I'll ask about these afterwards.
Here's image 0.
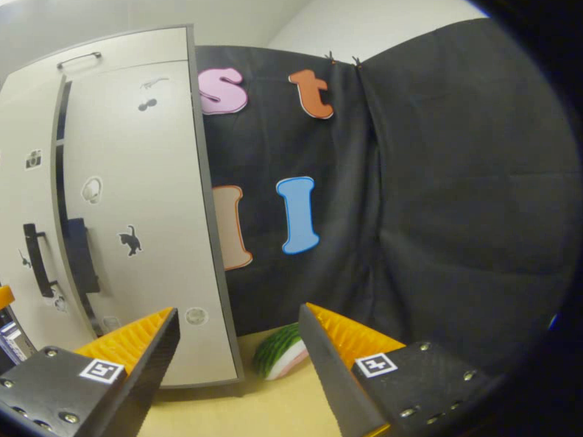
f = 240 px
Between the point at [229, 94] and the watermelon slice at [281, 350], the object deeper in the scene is the point at [229, 94].
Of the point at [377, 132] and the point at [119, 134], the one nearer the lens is the point at [119, 134].
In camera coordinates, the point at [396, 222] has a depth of ninety-two centimetres.
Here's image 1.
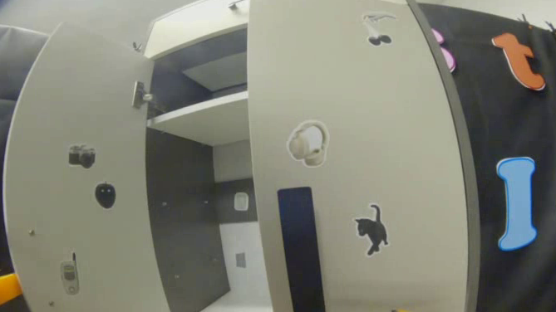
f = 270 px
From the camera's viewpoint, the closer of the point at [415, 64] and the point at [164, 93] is the point at [415, 64].
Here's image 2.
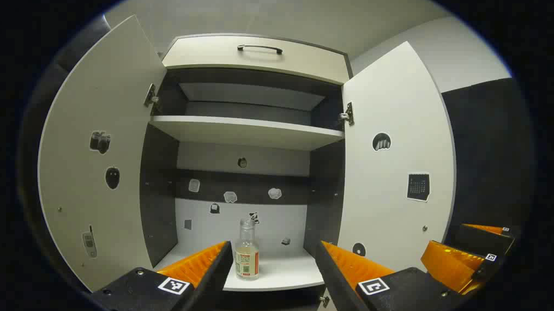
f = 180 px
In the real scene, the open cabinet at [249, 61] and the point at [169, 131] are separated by thirty-one centimetres, point to point.
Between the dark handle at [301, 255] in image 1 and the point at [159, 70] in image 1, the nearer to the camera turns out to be the dark handle at [301, 255] in image 1.
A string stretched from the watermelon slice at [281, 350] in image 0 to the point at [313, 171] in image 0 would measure seventy-three centimetres.
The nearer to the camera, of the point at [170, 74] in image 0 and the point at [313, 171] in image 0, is the point at [170, 74] in image 0.
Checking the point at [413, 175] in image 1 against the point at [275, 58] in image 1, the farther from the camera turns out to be the point at [275, 58] in image 1.
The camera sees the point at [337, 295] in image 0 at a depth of one hundred two centimetres.
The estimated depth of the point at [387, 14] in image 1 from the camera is thirty-seven centimetres.
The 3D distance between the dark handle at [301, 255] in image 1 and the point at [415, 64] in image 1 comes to thirty-five centimetres.
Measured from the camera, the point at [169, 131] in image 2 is forty-three centimetres away.
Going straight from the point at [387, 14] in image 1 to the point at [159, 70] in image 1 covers forty-five centimetres.
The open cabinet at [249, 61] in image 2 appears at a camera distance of thirty-eight centimetres.
